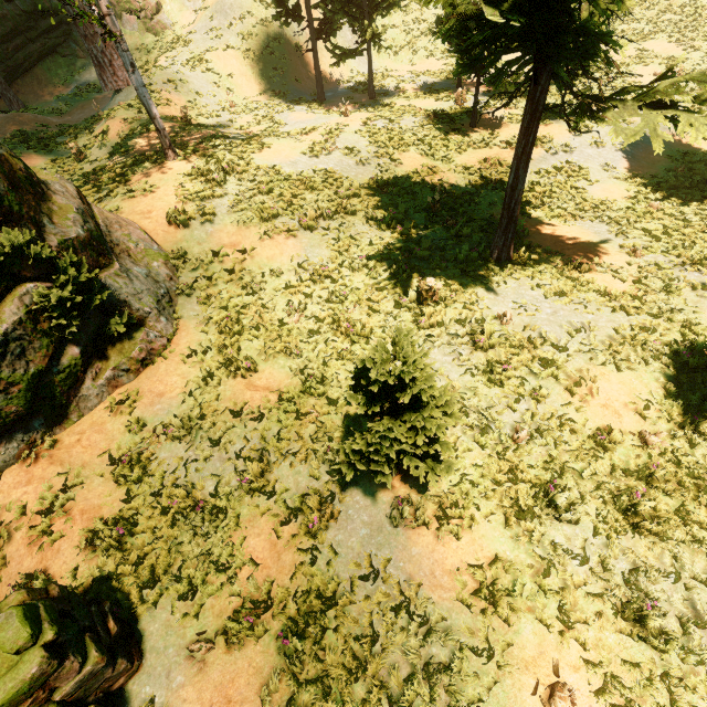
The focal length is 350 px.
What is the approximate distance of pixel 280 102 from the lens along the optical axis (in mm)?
20969

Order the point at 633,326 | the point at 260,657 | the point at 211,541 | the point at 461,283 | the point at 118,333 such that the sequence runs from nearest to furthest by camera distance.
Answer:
1. the point at 260,657
2. the point at 211,541
3. the point at 633,326
4. the point at 118,333
5. the point at 461,283

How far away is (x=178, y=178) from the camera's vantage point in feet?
40.9

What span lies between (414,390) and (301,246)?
8.24 meters

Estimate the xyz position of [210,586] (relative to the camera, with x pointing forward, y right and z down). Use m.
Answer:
(5.83, -2.36, 3.83)

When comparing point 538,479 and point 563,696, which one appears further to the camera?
point 538,479

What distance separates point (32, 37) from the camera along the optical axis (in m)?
24.8

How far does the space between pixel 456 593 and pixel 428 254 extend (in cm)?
864

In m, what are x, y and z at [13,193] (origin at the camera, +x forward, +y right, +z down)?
(6.79, -6.53, -3.07)

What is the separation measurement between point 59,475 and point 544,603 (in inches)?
358

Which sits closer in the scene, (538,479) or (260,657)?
(260,657)

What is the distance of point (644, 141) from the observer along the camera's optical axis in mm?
16141

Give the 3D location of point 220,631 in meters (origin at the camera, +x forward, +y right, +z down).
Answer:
(5.45, -2.05, 4.28)

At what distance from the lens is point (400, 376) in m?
4.25

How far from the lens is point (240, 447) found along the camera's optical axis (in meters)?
7.44

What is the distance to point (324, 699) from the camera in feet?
15.5

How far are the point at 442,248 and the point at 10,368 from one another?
1089 centimetres

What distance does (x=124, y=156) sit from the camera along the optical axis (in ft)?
48.6

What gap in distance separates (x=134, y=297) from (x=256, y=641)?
782 centimetres

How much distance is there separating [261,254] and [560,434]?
9.25 meters

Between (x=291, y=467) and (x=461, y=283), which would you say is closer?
(x=291, y=467)

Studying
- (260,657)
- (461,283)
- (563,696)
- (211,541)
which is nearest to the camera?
(563,696)

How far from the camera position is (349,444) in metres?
5.29
